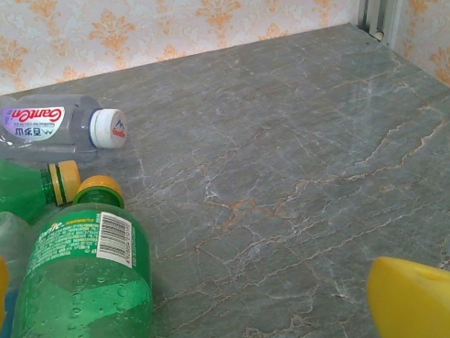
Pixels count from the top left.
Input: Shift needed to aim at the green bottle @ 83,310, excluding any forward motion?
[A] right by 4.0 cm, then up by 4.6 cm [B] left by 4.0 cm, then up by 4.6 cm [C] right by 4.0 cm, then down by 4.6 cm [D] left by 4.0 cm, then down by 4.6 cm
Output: [D] left by 4.0 cm, then down by 4.6 cm
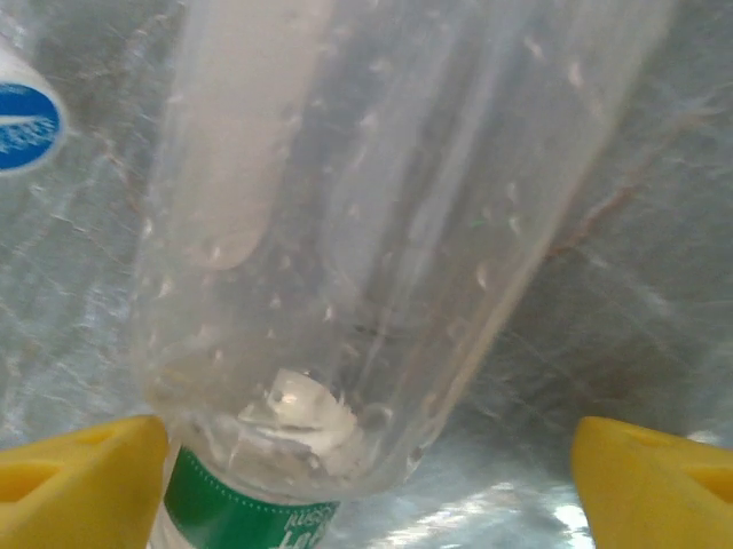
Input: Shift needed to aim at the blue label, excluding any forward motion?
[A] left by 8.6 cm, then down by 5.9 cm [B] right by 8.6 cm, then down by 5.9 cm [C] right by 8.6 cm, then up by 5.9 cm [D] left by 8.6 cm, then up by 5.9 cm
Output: [D] left by 8.6 cm, then up by 5.9 cm
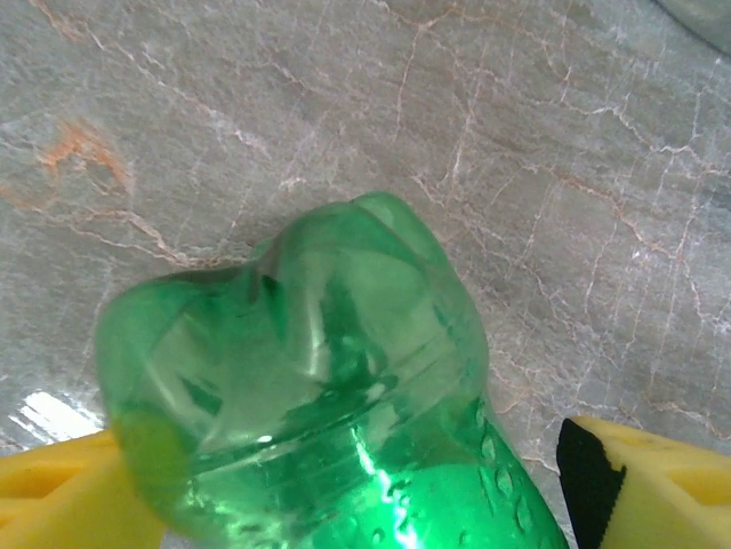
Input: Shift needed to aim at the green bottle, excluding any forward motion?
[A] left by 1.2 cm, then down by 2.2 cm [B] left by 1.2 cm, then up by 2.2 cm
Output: [B] left by 1.2 cm, then up by 2.2 cm
